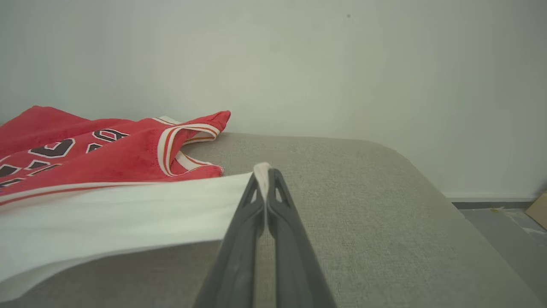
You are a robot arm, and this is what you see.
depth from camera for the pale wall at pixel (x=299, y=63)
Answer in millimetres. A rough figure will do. 463 millimetres
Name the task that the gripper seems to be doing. folding or moving a garment
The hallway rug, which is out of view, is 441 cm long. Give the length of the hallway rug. 441 cm
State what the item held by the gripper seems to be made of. It seems to be made of soft fabric.
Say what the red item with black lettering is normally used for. wearing as clothing
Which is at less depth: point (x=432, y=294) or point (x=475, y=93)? point (x=432, y=294)
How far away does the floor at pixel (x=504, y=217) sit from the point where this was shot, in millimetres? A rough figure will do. 789 millimetres
